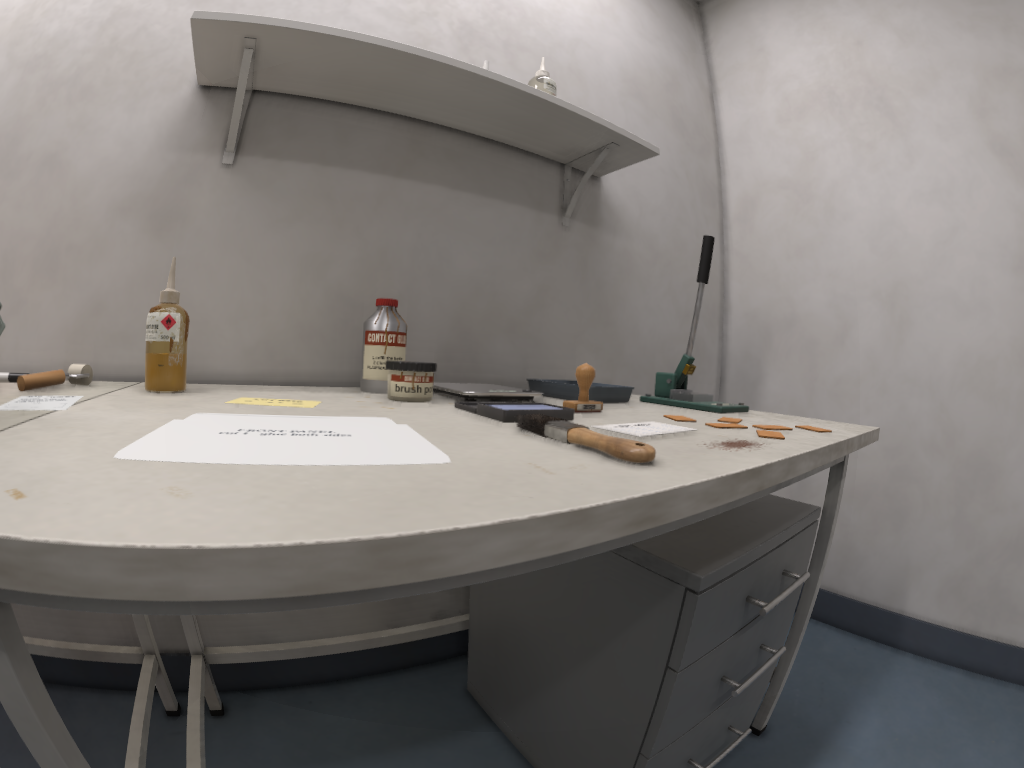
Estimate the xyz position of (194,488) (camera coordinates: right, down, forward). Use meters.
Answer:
(-0.168, 0.055, 0.188)

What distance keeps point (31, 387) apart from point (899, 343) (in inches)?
79.48

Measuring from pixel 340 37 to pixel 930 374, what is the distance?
1.698 meters

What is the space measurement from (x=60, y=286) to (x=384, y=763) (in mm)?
1163

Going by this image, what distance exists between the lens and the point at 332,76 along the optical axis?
2.294 ft

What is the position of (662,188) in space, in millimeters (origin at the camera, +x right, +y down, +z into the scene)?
(518, -673, 1365)

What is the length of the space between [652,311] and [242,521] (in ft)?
4.472

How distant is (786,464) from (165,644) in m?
1.219

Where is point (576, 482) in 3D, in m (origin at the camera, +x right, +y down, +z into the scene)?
(0.041, 0.063, 0.278)

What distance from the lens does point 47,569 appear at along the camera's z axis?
3.64 inches

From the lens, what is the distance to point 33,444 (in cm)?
18.5

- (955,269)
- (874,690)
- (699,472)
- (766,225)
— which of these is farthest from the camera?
(766,225)

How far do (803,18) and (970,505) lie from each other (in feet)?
6.157

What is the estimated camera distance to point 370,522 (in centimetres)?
18.5

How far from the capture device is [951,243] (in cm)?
81.5

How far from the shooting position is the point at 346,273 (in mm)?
869

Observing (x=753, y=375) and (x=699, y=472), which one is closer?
(x=699, y=472)

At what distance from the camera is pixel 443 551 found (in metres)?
0.186

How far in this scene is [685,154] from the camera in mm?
1432

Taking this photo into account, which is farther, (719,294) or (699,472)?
(719,294)

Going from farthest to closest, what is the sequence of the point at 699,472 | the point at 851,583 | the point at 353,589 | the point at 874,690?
the point at 851,583
the point at 874,690
the point at 699,472
the point at 353,589

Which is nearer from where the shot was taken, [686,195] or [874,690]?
[874,690]

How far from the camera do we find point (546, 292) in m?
1.141
